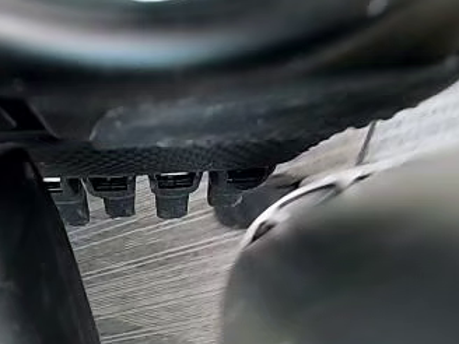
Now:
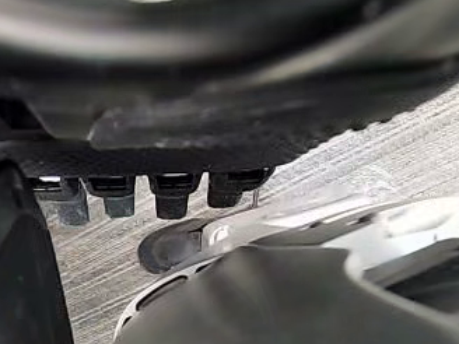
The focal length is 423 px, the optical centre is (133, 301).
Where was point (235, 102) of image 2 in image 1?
on the gripper
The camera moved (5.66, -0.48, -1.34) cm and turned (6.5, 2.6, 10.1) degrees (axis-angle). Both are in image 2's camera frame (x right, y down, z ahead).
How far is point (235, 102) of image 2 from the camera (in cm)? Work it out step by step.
Same point in image 1: it moves with the camera, so can't triangulate
Depth by eye: about 5.1 cm
